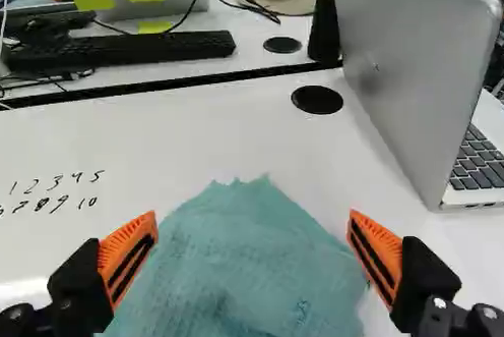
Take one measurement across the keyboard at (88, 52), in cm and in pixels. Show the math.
Actual span ~ 43.1 cm
Endpoints: (8, 58), (235, 43)
Apparent span = sqrt((235 - 8)**2 + (58 - 43)**2) = 227 px
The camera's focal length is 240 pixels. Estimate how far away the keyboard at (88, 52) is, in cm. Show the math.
Distance = focal length * actual span / apparent span = 240 * 43.1 / 227 = 45.6 cm
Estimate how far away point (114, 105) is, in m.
0.409
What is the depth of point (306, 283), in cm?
17.8
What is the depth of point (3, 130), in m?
0.364
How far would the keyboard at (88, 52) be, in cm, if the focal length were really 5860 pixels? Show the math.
Distance = focal length * actual span / apparent span = 5860 * 43.1 / 227 = 1112.6 cm
